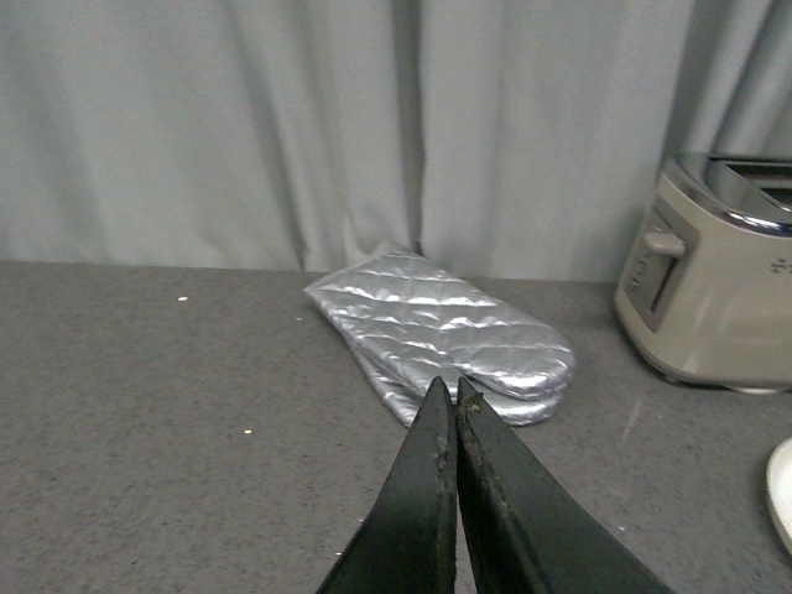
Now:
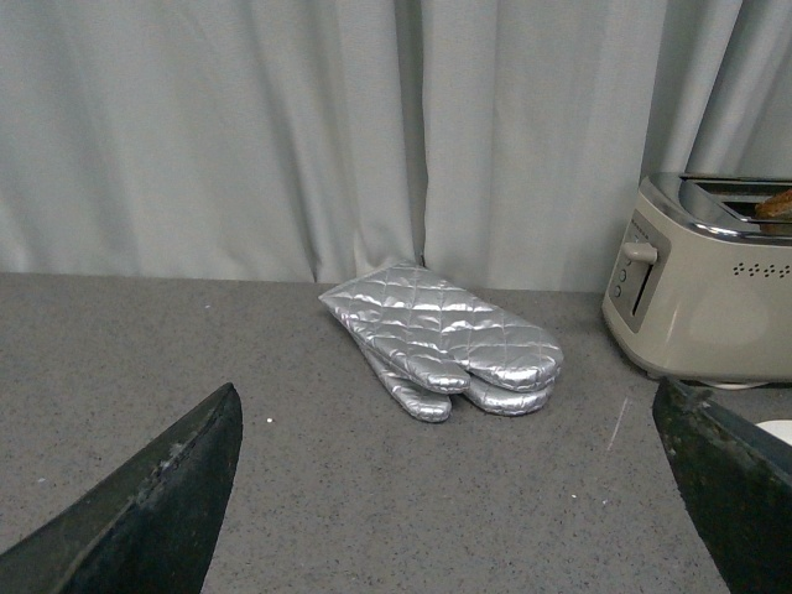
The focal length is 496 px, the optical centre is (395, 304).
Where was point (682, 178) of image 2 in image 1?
[711, 159]
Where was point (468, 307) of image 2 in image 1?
[469, 301]
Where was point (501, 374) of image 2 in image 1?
[507, 380]
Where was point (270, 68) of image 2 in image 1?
[246, 30]
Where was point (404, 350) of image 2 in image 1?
[398, 353]
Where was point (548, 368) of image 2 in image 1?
[559, 373]
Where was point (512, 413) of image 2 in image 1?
[518, 424]
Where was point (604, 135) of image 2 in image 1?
[623, 110]
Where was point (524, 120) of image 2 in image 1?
[533, 92]
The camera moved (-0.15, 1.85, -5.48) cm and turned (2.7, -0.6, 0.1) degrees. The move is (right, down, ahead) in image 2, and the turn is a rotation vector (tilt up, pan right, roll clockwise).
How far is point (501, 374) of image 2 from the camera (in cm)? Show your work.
Same point in image 1: (507, 380)
Lens distortion: small
With the camera's turn undone = (507, 380) rotated by (-2.7, 0.6, -0.1) degrees = (514, 404)
Parallax in y = 404 − 374 = 30 px
Pixels from centre = 404 − 304 = 100 px
Depth = (focal length × move down − pixels from centre × move ahead) ÷ parallax = (496 × 1.85 − 100 × (-5.48)) ÷ 30 = (917.6 − (-548)) ÷ 30 = 1465.6 ÷ 30 = 48.9 cm
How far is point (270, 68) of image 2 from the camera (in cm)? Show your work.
Same point in image 1: (246, 30)
Lens distortion: small
With the camera's turn undone = (246, 30) rotated by (-2.7, 0.6, -0.1) degrees = (255, 61)
Parallax in x = 255 − 270 = -15 px
Pixels from centre = 255 − 395 = -140 px
Depth = (focal length × move right − pixels from centre × move ahead) ÷ parallax = (496 × (-0.15) − (-140) × (-5.48)) ÷ (-15) = (-74.4 − 767.2) ÷ (-15) = -841.6 ÷ (-15) = 56.1 cm
